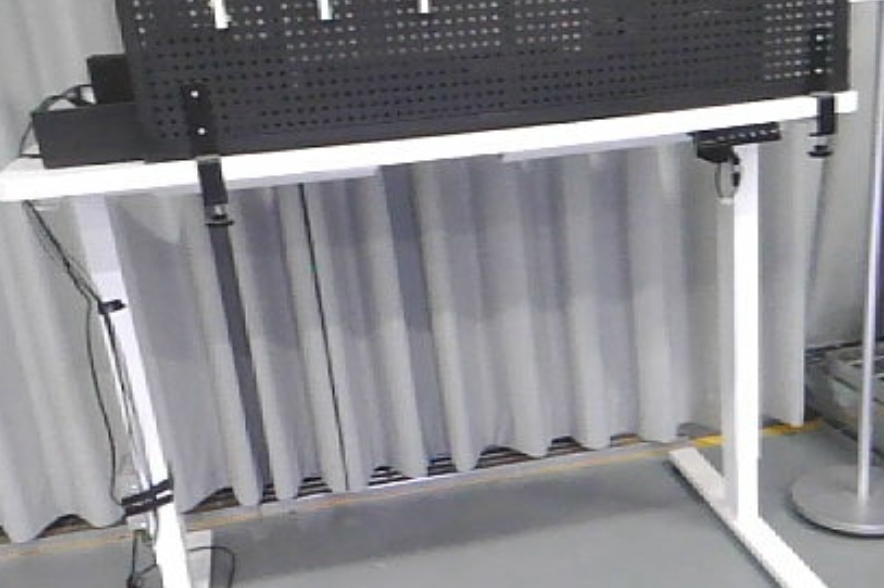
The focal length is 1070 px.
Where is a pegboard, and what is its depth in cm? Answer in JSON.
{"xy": [326, 37], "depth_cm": 137.9}
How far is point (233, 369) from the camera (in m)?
2.16
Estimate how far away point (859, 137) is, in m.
2.50
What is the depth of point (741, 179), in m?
1.80
